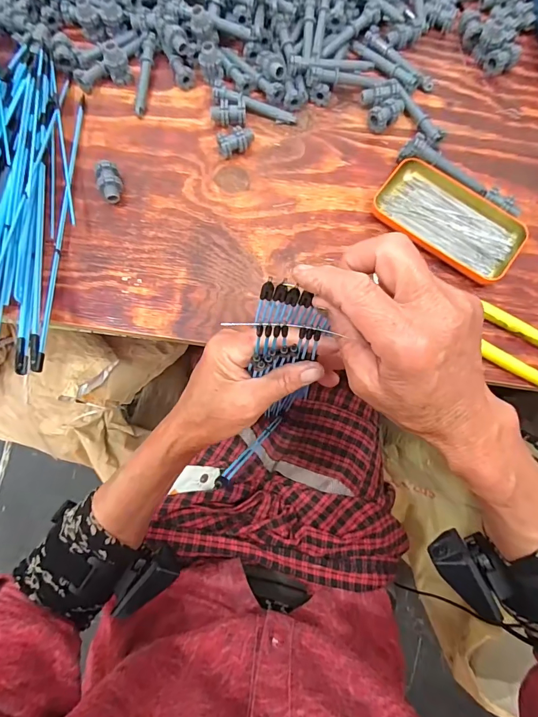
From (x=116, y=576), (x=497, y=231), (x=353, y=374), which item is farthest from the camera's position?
(x=497, y=231)

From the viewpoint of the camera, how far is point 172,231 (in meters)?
0.41

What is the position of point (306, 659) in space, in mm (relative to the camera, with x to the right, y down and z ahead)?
(29, 231, 300)

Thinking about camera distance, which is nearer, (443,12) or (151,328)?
(151,328)

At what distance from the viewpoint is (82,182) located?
424mm

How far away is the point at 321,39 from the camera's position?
0.45 metres

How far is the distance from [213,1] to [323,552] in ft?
2.17

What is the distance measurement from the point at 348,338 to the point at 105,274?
271 mm

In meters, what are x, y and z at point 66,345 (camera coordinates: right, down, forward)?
(-0.321, -0.020, 0.623)

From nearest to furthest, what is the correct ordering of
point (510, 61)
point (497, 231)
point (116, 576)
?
point (116, 576) < point (497, 231) < point (510, 61)

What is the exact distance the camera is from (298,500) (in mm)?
519

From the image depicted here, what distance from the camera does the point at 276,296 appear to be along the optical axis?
0.843 ft

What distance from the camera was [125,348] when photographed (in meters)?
0.69

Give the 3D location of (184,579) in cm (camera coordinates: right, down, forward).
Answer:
(-9.6, 25.0, 44.3)

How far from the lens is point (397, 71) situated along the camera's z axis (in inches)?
17.40

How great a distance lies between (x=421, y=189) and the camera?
1.360 ft

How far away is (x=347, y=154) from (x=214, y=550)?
18.84 inches

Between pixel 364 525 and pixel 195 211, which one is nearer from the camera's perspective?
pixel 195 211

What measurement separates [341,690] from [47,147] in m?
0.56

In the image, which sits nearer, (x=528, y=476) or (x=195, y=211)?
(x=528, y=476)

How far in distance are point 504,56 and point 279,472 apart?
1.916ft

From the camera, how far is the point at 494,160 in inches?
17.12

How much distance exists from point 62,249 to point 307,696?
432mm
